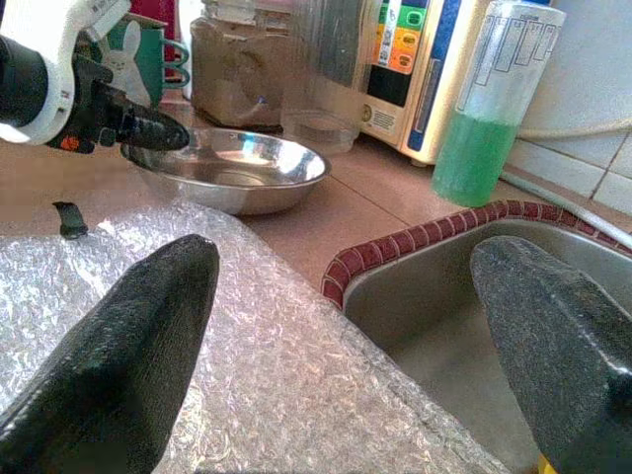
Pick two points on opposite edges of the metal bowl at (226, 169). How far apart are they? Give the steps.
Real size ≈ 14.3 cm
Endpoints: (122, 149), (312, 187)
Size in pixels = √((312 − 122)² + (187 − 149)²) = 194 px
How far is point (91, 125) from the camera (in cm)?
25.6
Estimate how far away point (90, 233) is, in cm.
22.7
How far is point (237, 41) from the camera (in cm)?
40.4
